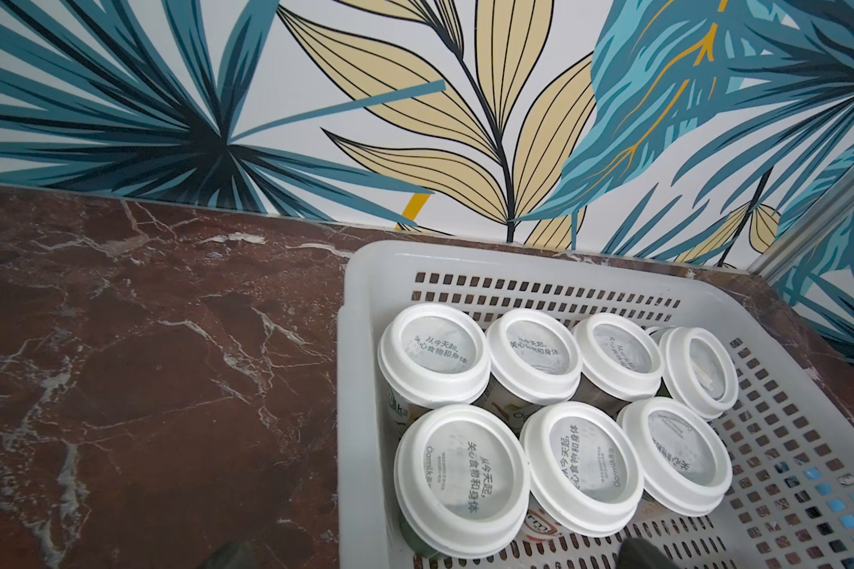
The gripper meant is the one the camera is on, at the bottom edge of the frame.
[request] The basket located at (358, 383) — how far ahead of the fingertips along the approach axis?
[reply] 91 millimeters.
[request] does the gripper's pointing line pass within 20 millimeters of the basket located at (358, 383)
Answer yes or no.
[reply] No.
